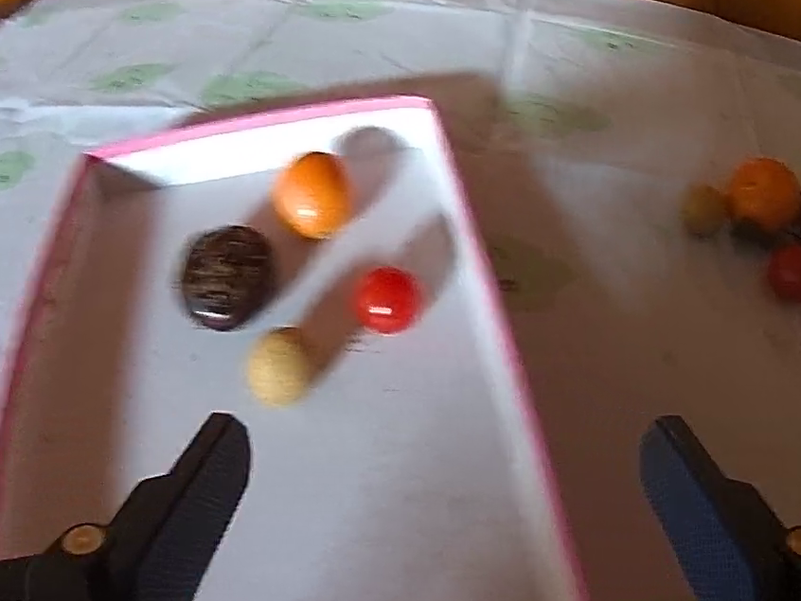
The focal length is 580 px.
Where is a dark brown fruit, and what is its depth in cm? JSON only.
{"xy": [227, 277], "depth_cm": 21.2}
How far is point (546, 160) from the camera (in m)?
0.298
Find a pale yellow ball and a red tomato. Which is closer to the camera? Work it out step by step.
Pale yellow ball: pixel (279, 367), depth ≈ 18.9 cm
Red tomato: pixel (388, 301), depth ≈ 21.0 cm
Comparison: 18.9 < 21.0
Closer: pale yellow ball
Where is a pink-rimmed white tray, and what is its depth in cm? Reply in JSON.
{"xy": [386, 484], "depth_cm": 18.4}
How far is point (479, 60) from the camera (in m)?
0.363
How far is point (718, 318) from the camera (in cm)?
23.5
